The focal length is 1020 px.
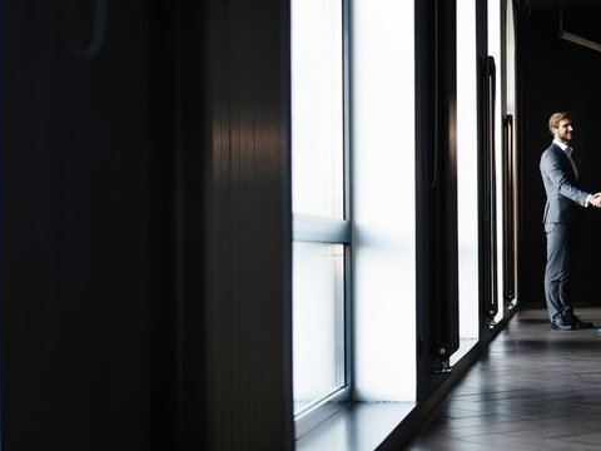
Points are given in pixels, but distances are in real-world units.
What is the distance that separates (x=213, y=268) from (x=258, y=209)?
0.87 ft

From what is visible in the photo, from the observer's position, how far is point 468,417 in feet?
11.9

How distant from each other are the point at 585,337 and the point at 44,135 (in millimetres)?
6561

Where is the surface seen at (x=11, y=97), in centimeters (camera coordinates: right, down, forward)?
(-29, -13, 104)

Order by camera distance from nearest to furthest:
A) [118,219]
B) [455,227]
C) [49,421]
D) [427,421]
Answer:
[49,421] → [118,219] → [427,421] → [455,227]

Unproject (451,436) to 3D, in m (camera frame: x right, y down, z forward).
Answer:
(0.48, 0.67, 3.23)

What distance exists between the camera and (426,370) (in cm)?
374

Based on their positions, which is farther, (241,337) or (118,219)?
(241,337)

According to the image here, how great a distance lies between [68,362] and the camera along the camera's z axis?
1.14 m

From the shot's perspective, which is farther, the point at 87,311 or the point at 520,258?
the point at 520,258

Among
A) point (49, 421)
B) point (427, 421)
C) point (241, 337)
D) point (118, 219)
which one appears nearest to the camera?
point (49, 421)

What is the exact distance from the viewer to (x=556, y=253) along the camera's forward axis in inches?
319

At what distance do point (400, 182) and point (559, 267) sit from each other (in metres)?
4.91

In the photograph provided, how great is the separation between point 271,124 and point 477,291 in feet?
15.5

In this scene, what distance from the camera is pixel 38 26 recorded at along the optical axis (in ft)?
3.58

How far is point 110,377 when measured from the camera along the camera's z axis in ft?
4.15

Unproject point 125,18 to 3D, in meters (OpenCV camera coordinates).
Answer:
(-0.23, -0.27, 1.34)

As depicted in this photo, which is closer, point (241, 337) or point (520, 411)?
point (241, 337)

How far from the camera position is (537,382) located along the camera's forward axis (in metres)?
4.61

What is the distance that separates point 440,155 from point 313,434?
58.9 inches

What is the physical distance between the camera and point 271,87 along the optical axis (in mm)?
1761

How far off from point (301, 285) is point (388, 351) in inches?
28.0

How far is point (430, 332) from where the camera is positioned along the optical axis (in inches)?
152
